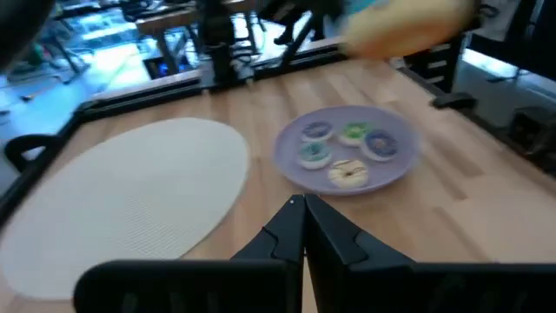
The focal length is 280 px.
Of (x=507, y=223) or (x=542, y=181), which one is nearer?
(x=507, y=223)

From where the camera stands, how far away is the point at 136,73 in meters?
3.350

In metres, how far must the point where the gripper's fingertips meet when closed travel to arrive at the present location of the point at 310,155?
0.285

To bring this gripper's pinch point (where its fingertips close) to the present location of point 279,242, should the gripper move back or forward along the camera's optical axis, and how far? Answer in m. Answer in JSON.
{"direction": "back", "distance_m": 0.042}

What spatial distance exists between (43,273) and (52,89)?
4.286 metres

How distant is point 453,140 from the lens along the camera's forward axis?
392mm

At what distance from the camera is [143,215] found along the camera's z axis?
381 millimetres

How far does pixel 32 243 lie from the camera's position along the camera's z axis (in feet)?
1.234

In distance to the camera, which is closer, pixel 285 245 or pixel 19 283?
pixel 285 245

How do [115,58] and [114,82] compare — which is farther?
[115,58]

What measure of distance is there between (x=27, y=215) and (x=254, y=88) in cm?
46.9

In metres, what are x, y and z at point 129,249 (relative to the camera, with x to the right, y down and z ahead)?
(-0.182, 0.109, 0.337)

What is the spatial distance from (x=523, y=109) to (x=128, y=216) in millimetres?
522

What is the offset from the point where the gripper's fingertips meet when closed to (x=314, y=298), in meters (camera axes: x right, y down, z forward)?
(0.021, 0.108, 0.147)

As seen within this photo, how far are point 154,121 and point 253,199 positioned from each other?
0.365 m

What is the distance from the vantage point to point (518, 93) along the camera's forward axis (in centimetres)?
197.5

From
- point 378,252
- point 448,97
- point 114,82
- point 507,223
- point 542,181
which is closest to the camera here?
point 378,252

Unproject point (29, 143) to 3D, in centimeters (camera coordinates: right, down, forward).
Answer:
(-49.9, -3.1, 55.5)

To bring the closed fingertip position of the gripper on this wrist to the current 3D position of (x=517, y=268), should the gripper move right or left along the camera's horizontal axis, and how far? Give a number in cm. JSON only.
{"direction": "right", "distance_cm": 2.0}

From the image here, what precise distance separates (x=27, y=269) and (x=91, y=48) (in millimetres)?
4541

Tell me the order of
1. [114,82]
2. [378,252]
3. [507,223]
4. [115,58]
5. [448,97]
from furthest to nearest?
[115,58], [114,82], [448,97], [507,223], [378,252]

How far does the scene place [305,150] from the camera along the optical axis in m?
0.402

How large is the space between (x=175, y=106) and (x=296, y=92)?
281mm

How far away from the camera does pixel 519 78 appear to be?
207.8 centimetres

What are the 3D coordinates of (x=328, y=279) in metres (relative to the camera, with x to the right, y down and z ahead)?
(0.012, 0.030, 0.071)

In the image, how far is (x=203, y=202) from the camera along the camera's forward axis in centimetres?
38.0

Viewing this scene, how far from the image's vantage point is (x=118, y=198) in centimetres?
42.0
